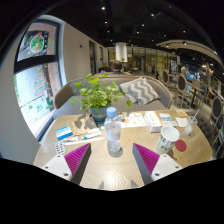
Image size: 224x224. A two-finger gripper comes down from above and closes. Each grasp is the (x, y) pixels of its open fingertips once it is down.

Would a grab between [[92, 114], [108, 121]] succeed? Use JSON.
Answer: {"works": false, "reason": "slips"}

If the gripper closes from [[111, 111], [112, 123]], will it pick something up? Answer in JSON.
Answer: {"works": true}

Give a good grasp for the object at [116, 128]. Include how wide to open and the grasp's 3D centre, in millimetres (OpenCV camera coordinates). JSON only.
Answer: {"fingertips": [[103, 119], [120, 118]], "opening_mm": 58, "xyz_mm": [0, 26, 296]}

